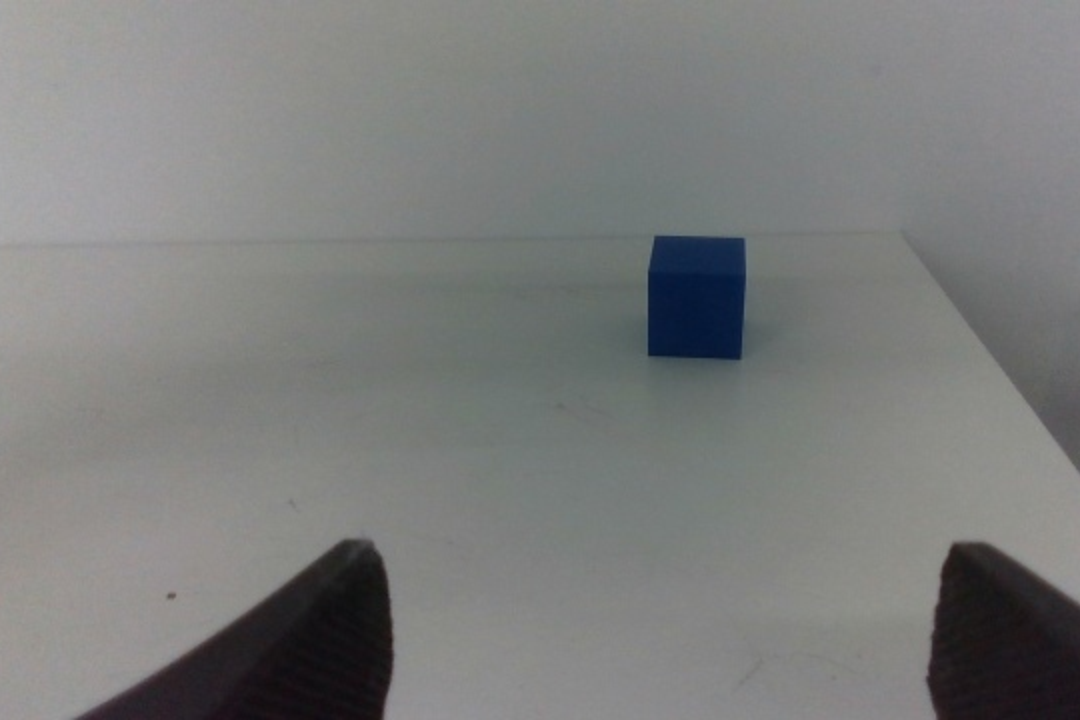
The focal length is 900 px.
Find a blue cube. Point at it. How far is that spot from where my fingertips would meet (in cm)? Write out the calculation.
Where the fingertips would meet: pixel (660, 608), depth ~ 11.9 cm
Blue cube: pixel (695, 263), depth ~ 47.4 cm
Forward = object depth - fingertip depth = 47.4 - 11.9 = 35.5 cm
Right of the fingertips ~ 4.0 cm
Down from the fingertips ~ -8.5 cm
Straight-line distance = sqrt(forward**2 + right**2 + down**2) = sqrt(35.5**2 + 4.0**2 + (-8.5)**2) = 36.7 cm
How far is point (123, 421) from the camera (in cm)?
44.7
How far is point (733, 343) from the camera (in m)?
0.482
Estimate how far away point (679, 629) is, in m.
0.318
